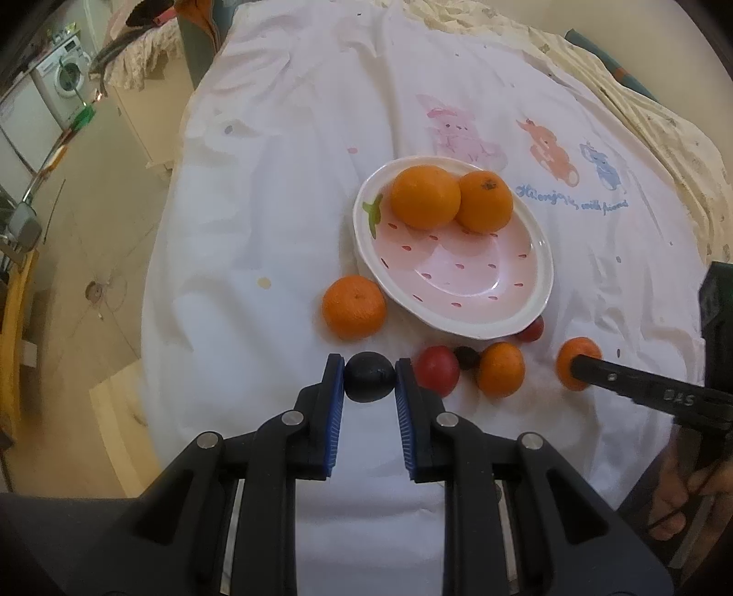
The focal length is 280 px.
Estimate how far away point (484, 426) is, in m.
0.191
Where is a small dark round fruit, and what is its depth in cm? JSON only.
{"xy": [370, 375], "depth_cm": 10.8}
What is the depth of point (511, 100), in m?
0.375
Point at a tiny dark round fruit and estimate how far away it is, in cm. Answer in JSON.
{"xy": [533, 332], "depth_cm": 21.7}
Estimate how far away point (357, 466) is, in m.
0.165
